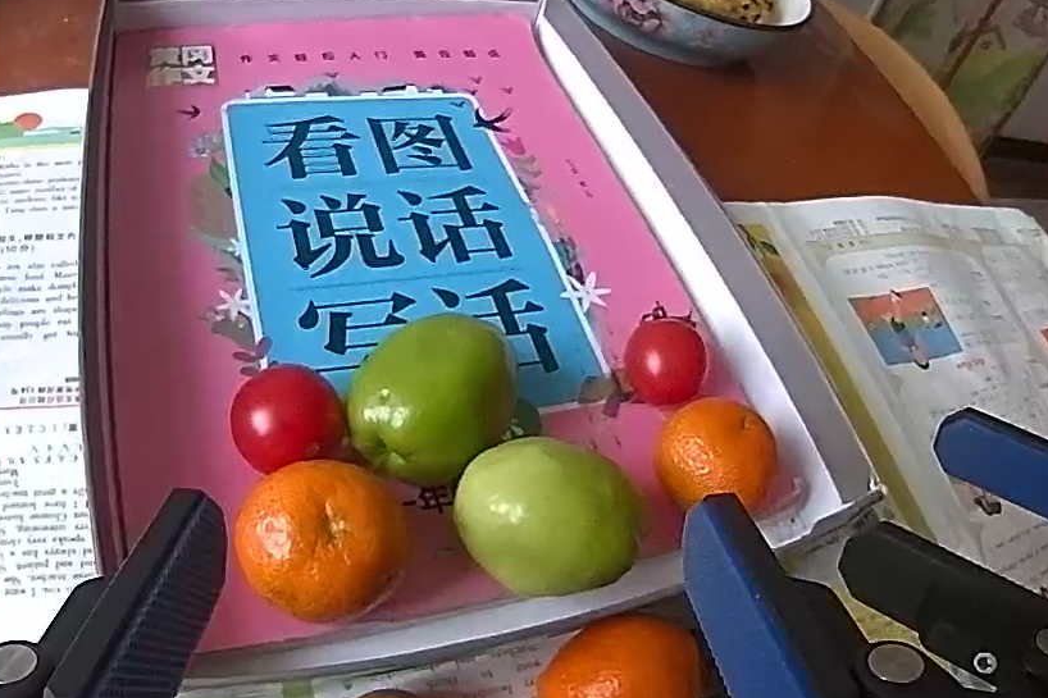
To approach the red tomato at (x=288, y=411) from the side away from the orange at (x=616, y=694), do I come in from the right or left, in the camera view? Left
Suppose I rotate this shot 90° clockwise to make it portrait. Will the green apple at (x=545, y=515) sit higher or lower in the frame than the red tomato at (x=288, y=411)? Lower
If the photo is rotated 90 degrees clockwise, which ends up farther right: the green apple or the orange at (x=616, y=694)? The green apple
